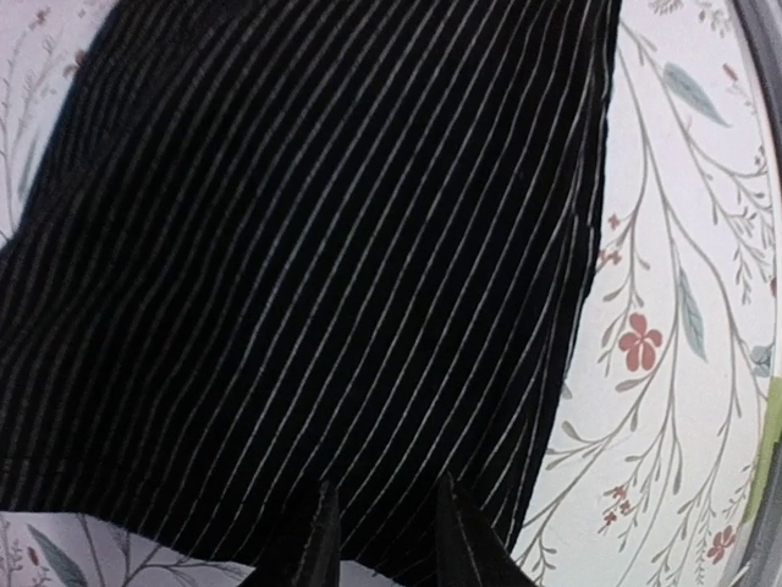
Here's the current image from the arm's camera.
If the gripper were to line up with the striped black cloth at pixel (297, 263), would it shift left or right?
left
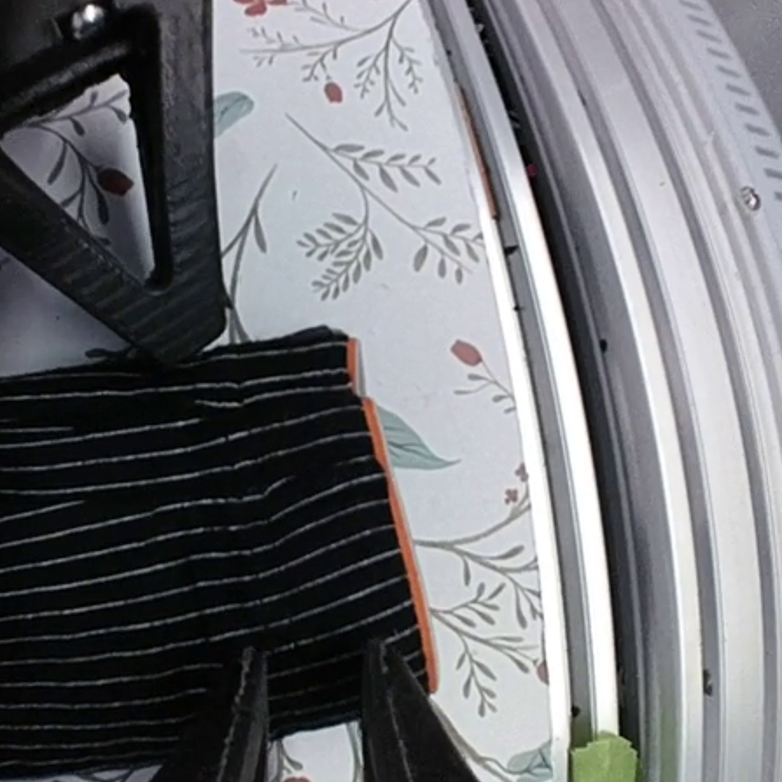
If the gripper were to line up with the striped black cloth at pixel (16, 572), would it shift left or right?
left
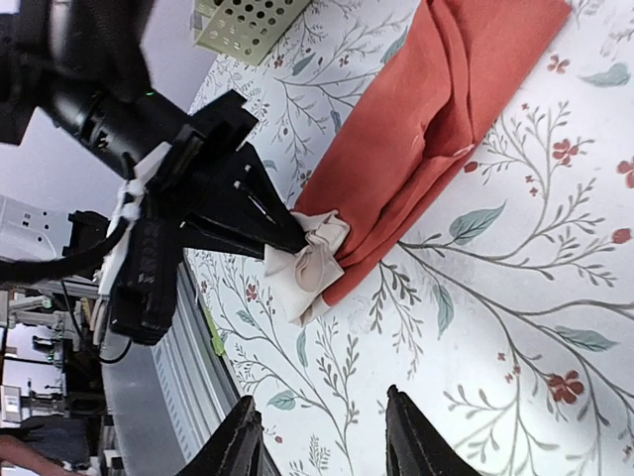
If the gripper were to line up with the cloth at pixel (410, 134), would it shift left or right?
right
